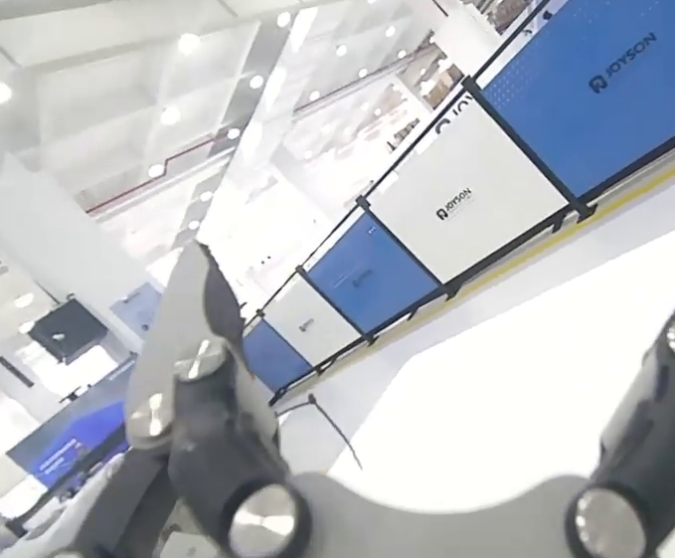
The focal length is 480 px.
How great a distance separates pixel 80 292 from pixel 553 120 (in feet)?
15.39

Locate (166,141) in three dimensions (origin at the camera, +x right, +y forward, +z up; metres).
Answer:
(-2.069, 6.348, 1.826)

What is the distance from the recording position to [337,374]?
163.80 inches

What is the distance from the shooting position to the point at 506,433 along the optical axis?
459mm

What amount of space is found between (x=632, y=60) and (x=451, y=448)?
2.10m

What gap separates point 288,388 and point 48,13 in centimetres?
411.9

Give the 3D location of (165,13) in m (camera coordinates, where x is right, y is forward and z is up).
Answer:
(-1.603, 4.645, 2.630)

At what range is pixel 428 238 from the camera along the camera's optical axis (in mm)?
3094

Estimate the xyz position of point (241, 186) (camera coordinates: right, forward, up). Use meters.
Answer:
(-1.169, 6.507, 1.302)

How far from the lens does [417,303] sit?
11.490 feet

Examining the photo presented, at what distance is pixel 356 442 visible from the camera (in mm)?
836

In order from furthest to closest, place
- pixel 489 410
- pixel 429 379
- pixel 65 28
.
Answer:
pixel 65 28 → pixel 429 379 → pixel 489 410

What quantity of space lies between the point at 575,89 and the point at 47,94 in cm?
511.9

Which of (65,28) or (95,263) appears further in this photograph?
(95,263)

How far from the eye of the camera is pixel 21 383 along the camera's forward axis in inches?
213.64

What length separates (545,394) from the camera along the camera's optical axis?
1.470ft

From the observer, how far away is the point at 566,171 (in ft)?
7.37

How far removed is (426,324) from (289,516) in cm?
321.5

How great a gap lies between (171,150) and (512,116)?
17.603 feet

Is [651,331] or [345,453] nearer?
[651,331]

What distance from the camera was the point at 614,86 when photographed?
1.83 meters

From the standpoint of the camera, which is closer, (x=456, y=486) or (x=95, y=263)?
(x=456, y=486)

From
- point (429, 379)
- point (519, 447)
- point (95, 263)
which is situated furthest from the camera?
point (95, 263)
